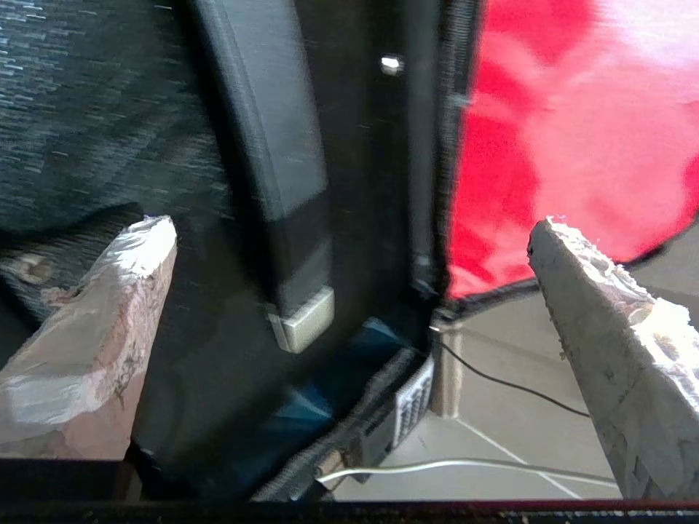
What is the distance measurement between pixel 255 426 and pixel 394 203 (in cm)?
13.4

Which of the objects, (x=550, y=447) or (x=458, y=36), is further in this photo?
(x=550, y=447)

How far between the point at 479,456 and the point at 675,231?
500 mm

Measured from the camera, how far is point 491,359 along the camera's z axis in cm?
59.9

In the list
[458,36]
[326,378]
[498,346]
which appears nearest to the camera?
[458,36]

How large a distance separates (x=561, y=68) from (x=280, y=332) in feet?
0.59

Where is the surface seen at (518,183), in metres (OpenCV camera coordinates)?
(0.091, -0.043, 0.260)

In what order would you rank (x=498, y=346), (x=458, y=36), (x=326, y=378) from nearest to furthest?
(x=458, y=36) → (x=326, y=378) → (x=498, y=346)

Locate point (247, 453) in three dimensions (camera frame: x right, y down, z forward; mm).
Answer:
(-51, 95, 227)

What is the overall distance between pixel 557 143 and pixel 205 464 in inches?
9.44

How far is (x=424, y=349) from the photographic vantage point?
0.957ft

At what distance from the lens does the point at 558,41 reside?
8.56 inches

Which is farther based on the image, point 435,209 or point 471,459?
point 471,459

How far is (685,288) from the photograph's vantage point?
373 millimetres

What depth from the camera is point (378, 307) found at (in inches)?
10.87

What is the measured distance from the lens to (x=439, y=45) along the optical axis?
0.20 meters

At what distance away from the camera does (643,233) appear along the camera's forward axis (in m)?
0.30

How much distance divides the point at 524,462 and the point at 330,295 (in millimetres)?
586

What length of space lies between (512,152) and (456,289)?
0.292 feet

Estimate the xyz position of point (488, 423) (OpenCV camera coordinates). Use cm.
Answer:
(20.1, 23.6, 69.5)

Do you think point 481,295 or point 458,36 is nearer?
point 458,36

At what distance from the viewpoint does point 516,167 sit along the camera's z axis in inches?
10.02

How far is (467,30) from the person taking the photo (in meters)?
0.20
